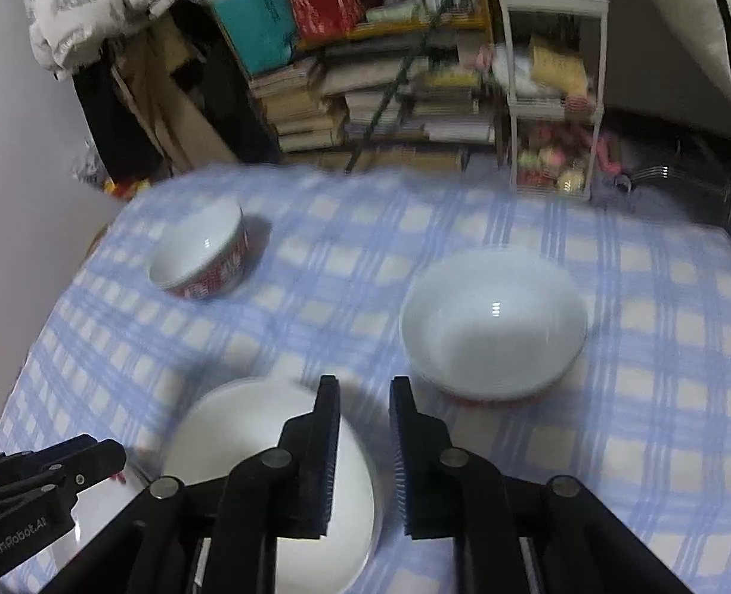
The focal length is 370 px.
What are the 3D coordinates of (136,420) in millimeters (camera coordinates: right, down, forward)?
(-207, 113, 273)

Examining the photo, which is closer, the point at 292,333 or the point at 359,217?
the point at 292,333

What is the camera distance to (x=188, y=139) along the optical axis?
0.987 metres

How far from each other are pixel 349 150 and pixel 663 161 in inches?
37.61

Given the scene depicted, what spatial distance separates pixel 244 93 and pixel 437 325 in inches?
42.49

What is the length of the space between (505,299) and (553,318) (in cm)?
3.8

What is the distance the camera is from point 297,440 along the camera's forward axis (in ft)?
0.277

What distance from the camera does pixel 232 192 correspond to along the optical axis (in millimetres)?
429

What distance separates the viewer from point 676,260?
0.228 meters

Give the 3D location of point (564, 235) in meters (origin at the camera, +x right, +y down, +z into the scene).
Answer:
(0.168, -0.052, 0.274)

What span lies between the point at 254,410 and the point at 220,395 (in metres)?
0.022

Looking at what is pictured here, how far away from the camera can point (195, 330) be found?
0.308m

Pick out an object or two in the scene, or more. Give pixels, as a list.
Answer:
- white bowl (346, 514)

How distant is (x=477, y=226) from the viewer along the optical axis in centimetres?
29.7

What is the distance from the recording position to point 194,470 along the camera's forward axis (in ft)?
0.613

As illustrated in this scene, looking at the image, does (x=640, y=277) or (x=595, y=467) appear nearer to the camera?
(x=595, y=467)

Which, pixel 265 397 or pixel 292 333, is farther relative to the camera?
pixel 292 333

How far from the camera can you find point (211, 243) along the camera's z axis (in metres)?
0.361
